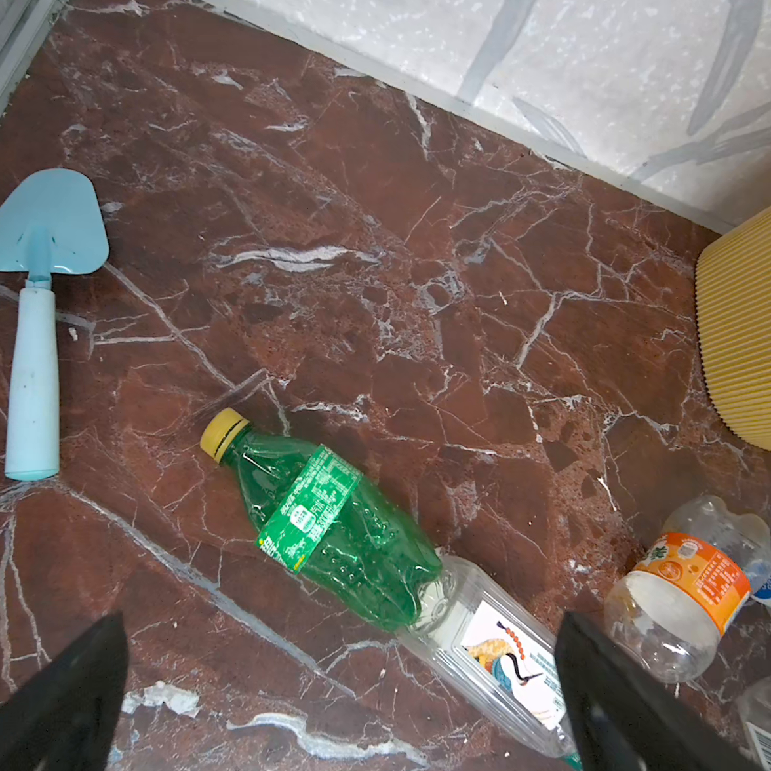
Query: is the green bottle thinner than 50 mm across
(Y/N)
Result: N
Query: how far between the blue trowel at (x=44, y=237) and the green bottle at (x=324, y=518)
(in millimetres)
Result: 231
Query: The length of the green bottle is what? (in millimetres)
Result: 150
